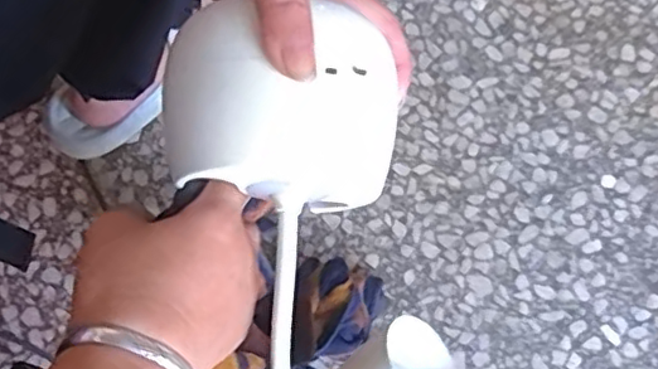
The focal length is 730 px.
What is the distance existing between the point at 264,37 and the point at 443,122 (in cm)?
51.1

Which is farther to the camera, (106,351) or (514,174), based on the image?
(514,174)

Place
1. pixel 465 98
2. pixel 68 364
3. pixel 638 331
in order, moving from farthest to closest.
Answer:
pixel 465 98 > pixel 638 331 > pixel 68 364

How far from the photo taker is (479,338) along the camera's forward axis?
0.703 m

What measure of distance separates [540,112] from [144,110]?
41.3 centimetres

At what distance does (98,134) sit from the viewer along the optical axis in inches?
28.75

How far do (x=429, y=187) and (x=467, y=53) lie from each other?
0.161 m

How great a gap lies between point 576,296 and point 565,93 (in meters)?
0.218

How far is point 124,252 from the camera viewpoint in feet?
0.955

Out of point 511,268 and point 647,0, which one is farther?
point 647,0

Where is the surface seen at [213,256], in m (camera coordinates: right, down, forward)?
(-0.049, 0.030, 0.303)

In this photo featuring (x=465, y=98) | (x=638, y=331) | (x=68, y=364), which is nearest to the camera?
(x=68, y=364)

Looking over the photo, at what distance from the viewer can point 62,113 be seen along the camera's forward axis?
731mm

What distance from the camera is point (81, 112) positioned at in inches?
28.77

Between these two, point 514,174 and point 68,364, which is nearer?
point 68,364

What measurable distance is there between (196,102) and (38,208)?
0.482m

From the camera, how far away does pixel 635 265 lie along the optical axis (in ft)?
2.403

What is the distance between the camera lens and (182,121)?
312 mm

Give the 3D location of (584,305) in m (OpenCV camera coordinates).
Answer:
(0.251, 0.119, 0.717)

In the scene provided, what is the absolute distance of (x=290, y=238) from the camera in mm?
320

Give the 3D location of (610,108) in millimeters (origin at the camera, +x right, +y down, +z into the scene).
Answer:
(300, -80, 784)

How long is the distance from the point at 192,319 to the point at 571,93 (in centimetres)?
60.7

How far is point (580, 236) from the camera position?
29.13 inches
